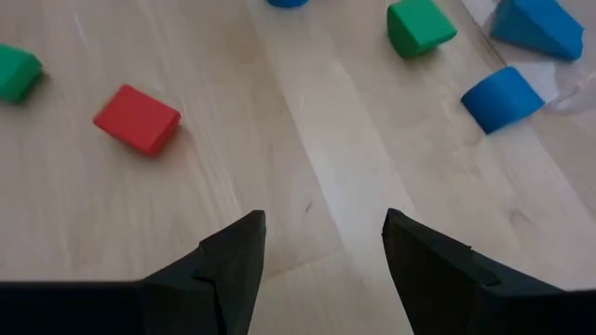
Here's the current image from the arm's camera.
Going by the photo, to move the green block at (x=20, y=63) to where the small red block at (x=135, y=117) is, would you go right or left? Right
Hey, if I nudge the gripper 20 centimetres forward, are the fingertips going to end up past the green block at (x=20, y=63)? Yes
Which way in the image, up or down, should the robot move the small red block at (x=135, y=117) to put it at the green block at (x=20, y=63)? Up
